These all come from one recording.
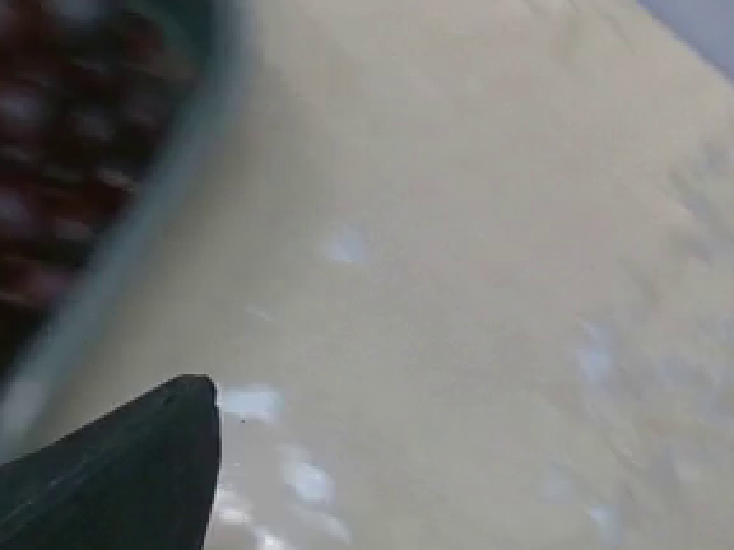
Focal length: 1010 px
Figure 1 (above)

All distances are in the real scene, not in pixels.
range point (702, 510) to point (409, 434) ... 12.3 centimetres.
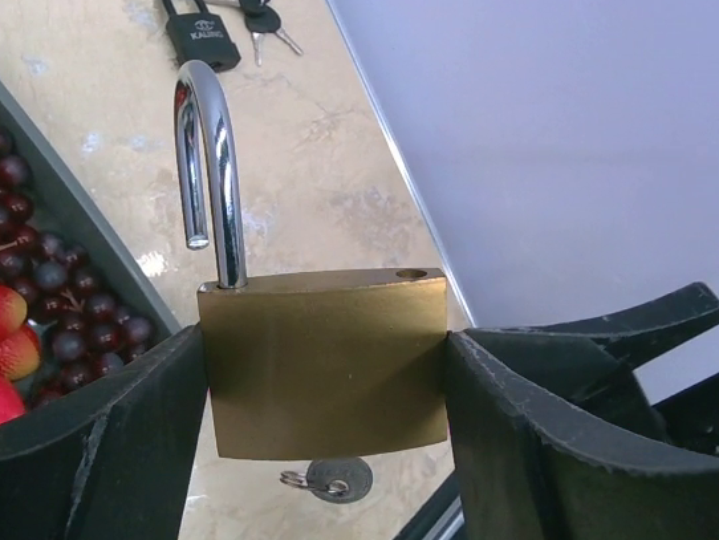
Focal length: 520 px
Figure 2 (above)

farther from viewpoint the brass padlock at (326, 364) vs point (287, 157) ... Point (287, 157).
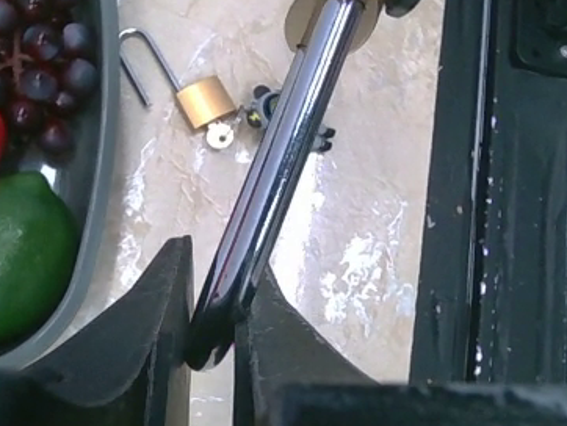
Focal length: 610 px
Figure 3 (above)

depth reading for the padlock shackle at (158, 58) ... 36.9 centimetres.
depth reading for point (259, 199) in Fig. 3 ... 10.3 centimetres.
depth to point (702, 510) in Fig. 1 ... 38.9 centimetres.
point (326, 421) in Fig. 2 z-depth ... 14.2 centimetres.
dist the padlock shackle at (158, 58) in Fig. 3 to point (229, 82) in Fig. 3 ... 4.7 centimetres.
